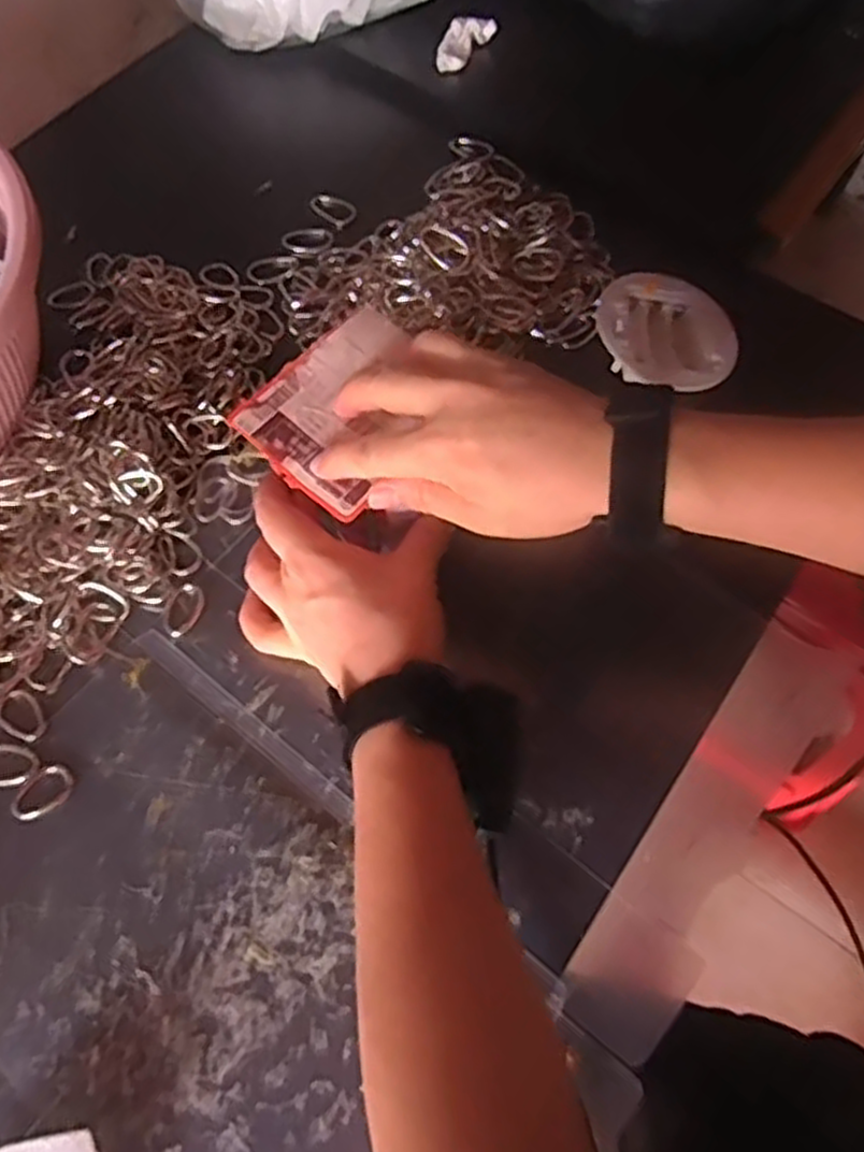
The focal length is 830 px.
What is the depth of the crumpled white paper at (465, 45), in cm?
61.9
